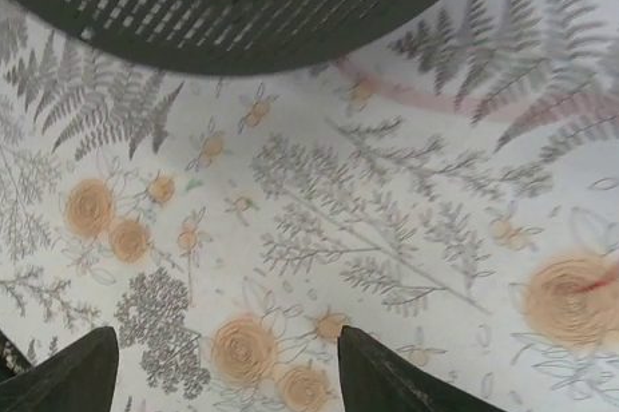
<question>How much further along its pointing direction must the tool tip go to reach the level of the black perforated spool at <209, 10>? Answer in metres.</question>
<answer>Roughly 0.092 m ahead of the tips.</answer>
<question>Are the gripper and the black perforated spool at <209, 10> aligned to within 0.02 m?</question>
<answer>No.</answer>
